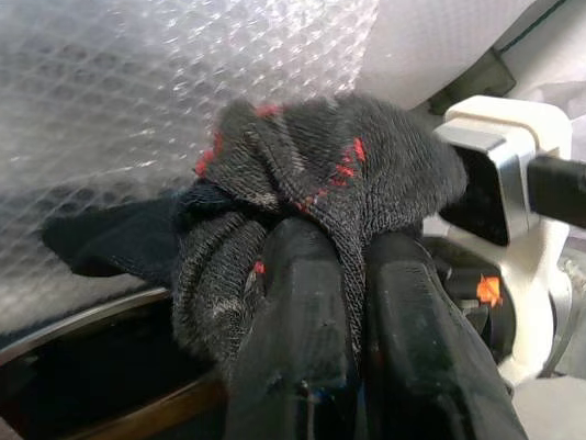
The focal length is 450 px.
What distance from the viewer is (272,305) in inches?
2.73

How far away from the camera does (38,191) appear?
0.639ft

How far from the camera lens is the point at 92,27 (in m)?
0.152

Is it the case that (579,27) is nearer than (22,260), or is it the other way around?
(22,260)

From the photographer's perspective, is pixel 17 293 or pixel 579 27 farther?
pixel 579 27

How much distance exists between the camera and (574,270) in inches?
7.88

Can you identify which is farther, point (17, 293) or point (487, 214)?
point (17, 293)

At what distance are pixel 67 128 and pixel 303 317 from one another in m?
0.154

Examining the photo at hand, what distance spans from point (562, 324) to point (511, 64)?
0.404 metres

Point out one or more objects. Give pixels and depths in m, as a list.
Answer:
- bunched dark grey sock [302,176]: 0.095 m

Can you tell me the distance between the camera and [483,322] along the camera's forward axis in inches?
6.42

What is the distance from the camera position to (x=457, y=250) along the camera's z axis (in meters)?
0.172

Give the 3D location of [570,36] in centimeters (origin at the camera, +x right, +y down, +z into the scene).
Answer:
(28.9, -19.1, 44.9)

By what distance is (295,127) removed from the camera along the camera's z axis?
10.5cm

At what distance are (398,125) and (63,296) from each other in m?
0.214

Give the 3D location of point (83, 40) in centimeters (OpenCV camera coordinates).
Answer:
(-7.2, -6.2, 15.4)

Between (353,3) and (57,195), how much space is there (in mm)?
151

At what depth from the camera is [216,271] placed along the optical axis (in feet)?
0.350
